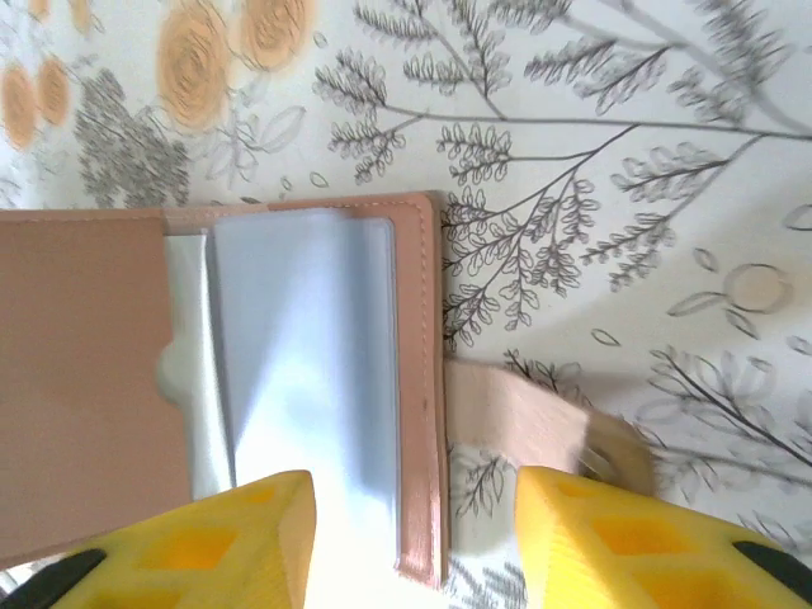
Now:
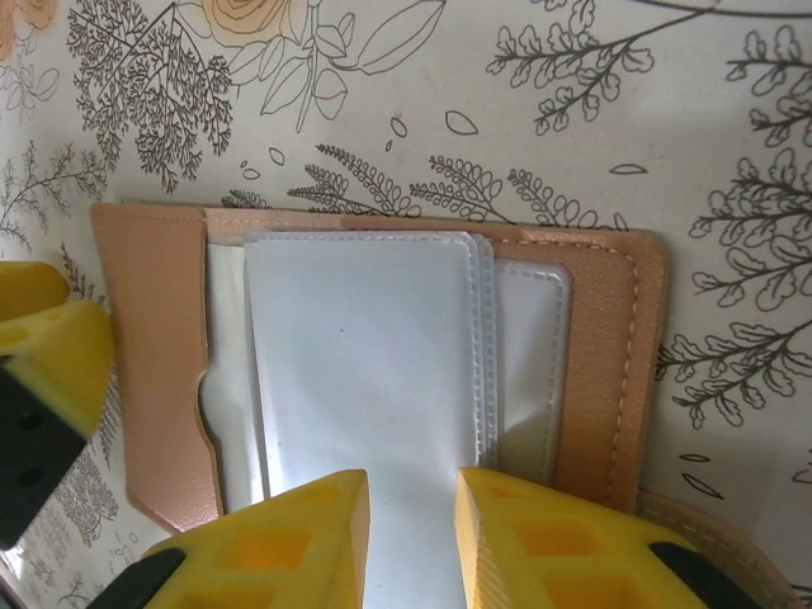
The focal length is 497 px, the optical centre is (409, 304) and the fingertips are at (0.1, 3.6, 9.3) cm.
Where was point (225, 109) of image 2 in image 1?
[184, 176]
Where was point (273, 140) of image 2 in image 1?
[214, 195]
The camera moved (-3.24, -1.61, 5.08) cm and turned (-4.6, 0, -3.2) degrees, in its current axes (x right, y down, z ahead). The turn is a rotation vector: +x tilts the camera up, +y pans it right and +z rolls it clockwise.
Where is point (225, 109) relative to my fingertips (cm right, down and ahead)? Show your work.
Same point in image 1: (184, 176)
Lens distortion: small
Corrected for the turn = (184, 176) rotated by (4.6, 0, 3.2) degrees = (187, 120)
Shift in x = 187 - 225 = -38 px
Pixels from centre = 187 - 409 = -222 px
Depth = (focal length × move right - pixels from centre × move ahead) / shift = (497 × (-3.24) - (-222) × 5.08) / (-38) = (-1610.28 - (-1127.76)) / (-38) = -482.52 / (-38) = 12.7 cm
Right of the camera = (x - centre x) × depth / focal length = (225 - 409) × 12.7 / 497 = -4.7 cm
Down from the camera = (y - centre y) × depth / focal length = (109 - 304) × 12.7 / 497 = -5.0 cm
Offset = (right, down, depth) - fingertips = (-4.7, -5.0, 12.7) - (0.1, 3.6, 9.3) = (-4.8, -8.6, 3.4) cm
Between the fingers? no
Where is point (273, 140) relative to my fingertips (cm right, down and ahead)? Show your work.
Same point in image 1: (214, 195)
Lens distortion: small
Corrected for the turn = (214, 195) rotated by (4.6, 0, 3.2) degrees = (217, 141)
Shift in x = 217 - 273 = -56 px
Pixels from centre = 217 - 409 = -192 px
Depth = (focal length × move right - pixels from centre × move ahead) / shift = (497 × (-3.24) - (-192) × 5.08) / (-56) = (-1610.28 - (-975.36)) / (-56) = -634.92 / (-56) = 11.3 cm
Right of the camera = (x - centre x) × depth / focal length = (273 - 409) × 11.3 / 497 = -3.1 cm
Down from the camera = (y - centre y) × depth / focal length = (140 - 304) × 11.3 / 497 = -3.7 cm
Offset = (right, down, depth) - fingertips = (-3.1, -3.7, 11.3) - (0.1, 3.6, 9.3) = (-3.2, -7.3, 2.0) cm
Between the fingers? no
